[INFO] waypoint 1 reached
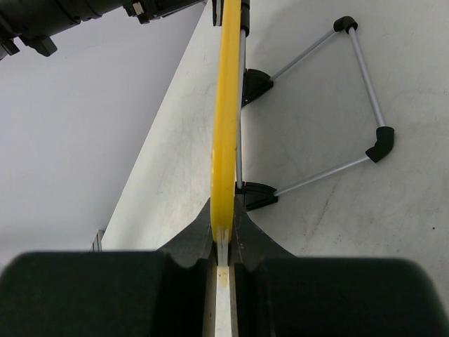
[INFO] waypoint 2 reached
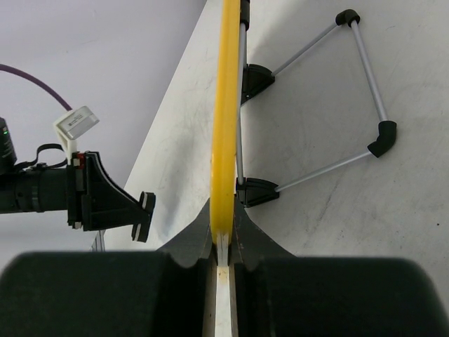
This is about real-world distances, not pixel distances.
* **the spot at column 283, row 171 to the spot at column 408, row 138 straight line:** 11cm
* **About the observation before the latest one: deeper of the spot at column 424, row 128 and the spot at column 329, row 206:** The spot at column 329, row 206
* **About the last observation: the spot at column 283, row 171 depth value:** 26cm
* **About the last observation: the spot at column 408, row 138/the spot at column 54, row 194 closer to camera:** The spot at column 408, row 138
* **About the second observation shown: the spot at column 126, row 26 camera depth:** 67cm
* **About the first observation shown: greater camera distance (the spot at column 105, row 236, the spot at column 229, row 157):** The spot at column 105, row 236
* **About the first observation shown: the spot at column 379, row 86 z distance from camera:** 21cm
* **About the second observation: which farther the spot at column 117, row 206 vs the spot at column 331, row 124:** The spot at column 117, row 206
